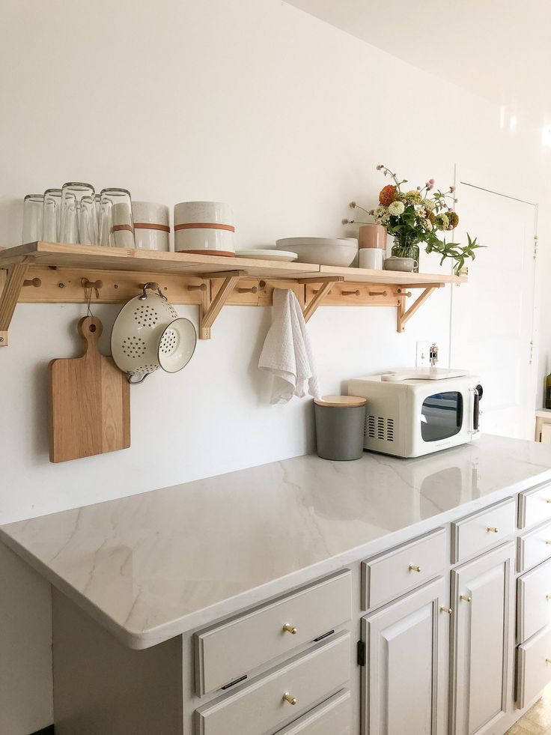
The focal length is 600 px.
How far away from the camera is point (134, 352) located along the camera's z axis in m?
1.58

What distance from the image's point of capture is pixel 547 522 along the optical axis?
6.80 ft

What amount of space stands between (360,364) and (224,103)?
1.06 meters

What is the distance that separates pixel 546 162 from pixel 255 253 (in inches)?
95.4

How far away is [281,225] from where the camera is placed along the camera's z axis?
2.00 meters

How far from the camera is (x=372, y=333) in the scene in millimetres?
2381

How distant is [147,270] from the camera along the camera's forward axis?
1613mm

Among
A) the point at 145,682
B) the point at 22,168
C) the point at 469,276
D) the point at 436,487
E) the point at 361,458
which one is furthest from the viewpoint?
the point at 469,276

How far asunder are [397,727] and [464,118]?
96.1 inches

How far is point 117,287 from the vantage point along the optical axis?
5.24 feet

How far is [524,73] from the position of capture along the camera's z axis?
2.54 m

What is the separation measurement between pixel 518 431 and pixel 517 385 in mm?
255

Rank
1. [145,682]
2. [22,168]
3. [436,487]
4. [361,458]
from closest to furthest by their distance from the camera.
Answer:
[145,682] → [22,168] → [436,487] → [361,458]

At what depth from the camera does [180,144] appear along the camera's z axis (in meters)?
1.72

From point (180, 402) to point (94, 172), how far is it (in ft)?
2.21

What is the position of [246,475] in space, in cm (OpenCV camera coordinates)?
(-9, 34, 189)

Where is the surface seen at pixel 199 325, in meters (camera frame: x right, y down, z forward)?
(-0.23, -0.13, 1.80)

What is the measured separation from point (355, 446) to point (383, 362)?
494 millimetres

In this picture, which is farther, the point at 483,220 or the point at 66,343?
the point at 483,220

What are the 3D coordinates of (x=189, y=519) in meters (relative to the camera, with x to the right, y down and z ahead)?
(-0.21, 0.38, 1.50)

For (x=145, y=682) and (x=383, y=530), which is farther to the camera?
(x=383, y=530)

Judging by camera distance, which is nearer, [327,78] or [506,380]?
[327,78]

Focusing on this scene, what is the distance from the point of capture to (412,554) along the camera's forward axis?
5.06 feet
